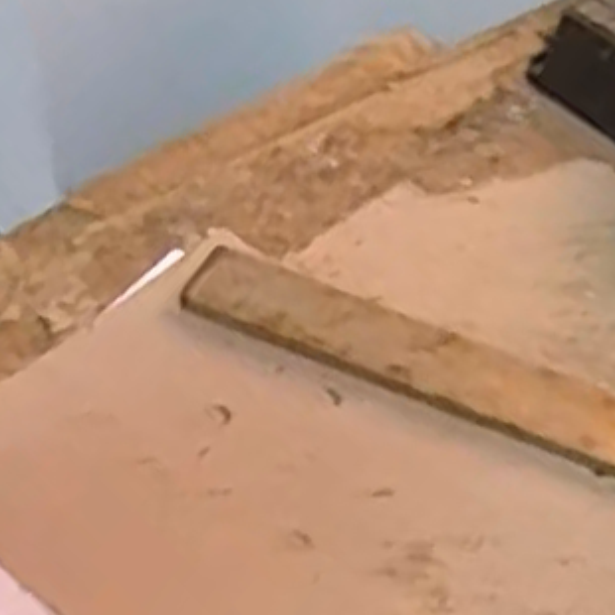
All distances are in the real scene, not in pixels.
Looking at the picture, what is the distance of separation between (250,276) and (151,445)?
0.141m

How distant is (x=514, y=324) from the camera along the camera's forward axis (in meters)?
0.820

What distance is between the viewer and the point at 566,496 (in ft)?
2.333

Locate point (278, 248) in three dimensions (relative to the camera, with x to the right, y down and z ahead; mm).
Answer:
(-19, -39, 849)

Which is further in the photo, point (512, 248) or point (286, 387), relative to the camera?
point (512, 248)

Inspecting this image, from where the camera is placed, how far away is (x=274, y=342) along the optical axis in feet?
2.553

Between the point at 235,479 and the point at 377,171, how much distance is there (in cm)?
28.4

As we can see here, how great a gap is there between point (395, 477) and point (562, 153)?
0.326 metres

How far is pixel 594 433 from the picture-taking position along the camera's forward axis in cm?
73.1

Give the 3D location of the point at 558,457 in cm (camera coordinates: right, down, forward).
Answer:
(14.1, 8.4, 72.8)

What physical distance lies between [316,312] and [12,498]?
0.219 metres

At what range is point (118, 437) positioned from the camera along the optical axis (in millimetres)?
721

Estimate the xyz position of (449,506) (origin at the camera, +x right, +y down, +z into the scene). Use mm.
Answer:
(77, 109, 706)

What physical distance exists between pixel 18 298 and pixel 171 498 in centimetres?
17.7

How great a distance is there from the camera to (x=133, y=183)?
858 millimetres

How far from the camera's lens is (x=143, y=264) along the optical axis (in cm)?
81.8

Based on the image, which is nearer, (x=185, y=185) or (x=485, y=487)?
(x=485, y=487)

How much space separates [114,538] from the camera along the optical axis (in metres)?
0.675

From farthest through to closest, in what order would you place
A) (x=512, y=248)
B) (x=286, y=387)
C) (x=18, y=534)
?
(x=512, y=248)
(x=286, y=387)
(x=18, y=534)

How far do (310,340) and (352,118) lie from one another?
0.716 feet

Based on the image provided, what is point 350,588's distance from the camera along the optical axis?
0.668 meters

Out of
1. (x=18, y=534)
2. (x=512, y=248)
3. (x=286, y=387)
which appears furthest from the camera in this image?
(x=512, y=248)
